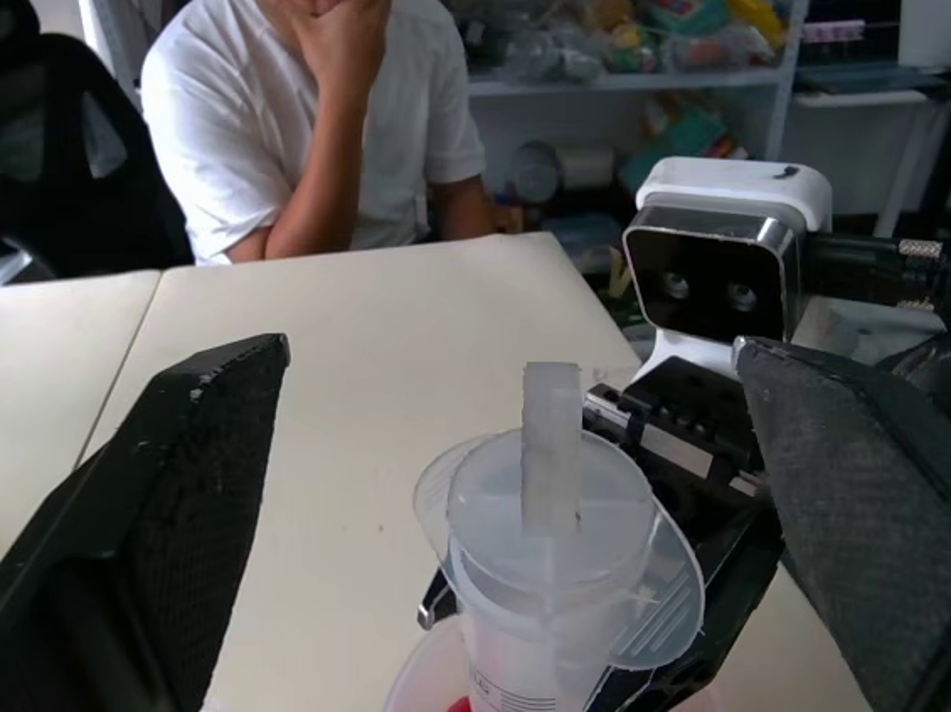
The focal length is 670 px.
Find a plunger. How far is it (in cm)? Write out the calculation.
Position in the image: (551, 445)
Opposite edges: (551, 362), (551, 537)
Size in the image = 537 - 362 = 175 px
Actual size ≈ 2.9 cm
Depth = focal length · actual size / size in the image = 670 · 2.9 / 175 = 11.1 cm
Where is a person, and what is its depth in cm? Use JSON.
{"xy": [313, 91], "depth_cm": 80.7}
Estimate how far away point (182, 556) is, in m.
0.066
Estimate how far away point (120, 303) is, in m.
0.589
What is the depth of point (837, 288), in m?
0.153
